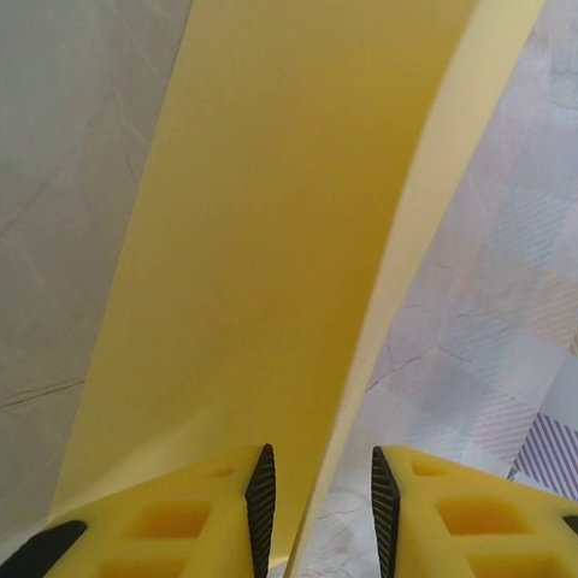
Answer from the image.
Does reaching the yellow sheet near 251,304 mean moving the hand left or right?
Left

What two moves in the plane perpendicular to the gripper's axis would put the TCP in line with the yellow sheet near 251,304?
Left 1.5 centimeters / up 2.5 centimeters

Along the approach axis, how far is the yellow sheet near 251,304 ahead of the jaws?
About 2.2 centimeters

